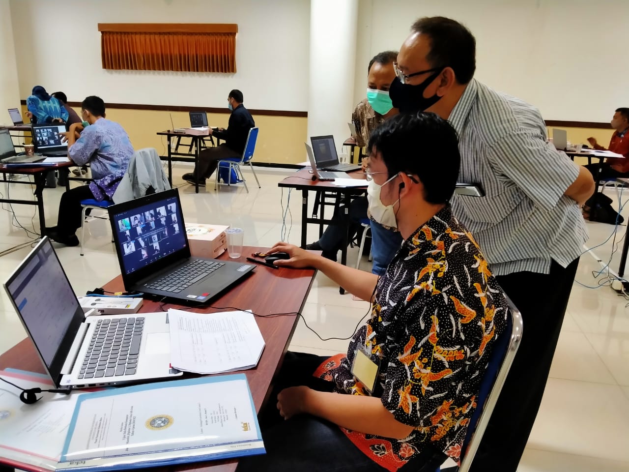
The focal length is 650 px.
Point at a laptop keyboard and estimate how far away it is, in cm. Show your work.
Pixel: (185, 276)
Endpoints: (147, 287), (223, 262)
Size in the image = sqrt((223 - 147)**2 + (287 - 262)**2) = 80 px
Actual size ~ 16.3 cm
Distance from the camera = focal length * actual size / size in the image = 650 * 16.3 / 80 = 132.4 cm
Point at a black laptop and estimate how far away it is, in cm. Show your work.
Pixel: (166, 251)
Endpoints: (109, 207), (219, 292)
Size in the image = sqrt((219 - 109)**2 + (292 - 207)**2) = 139 px
Actual size ~ 27.8 cm
Distance from the camera = focal length * actual size / size in the image = 650 * 27.8 / 139 = 130.0 cm
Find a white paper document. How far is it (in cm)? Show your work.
Pixel: (165, 421)
Endpoints: (69, 432), (253, 409)
Size in the image = sqrt((253 - 69)**2 + (432 - 409)**2) = 185 px
Actual size ~ 26.0 cm
Distance from the camera = focal length * actual size / size in the image = 650 * 26.0 / 185 = 91.4 cm
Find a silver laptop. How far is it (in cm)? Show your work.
Pixel: (82, 335)
Endpoints: (8, 279), (179, 375)
Size in the image = sqrt((179 - 8)**2 + (375 - 279)**2) = 196 px
Actual size ~ 30.8 cm
Distance from the camera = focal length * actual size / size in the image = 650 * 30.8 / 196 = 102.1 cm
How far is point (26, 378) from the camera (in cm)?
97.9
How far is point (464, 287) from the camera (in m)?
0.961
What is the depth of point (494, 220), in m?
1.314
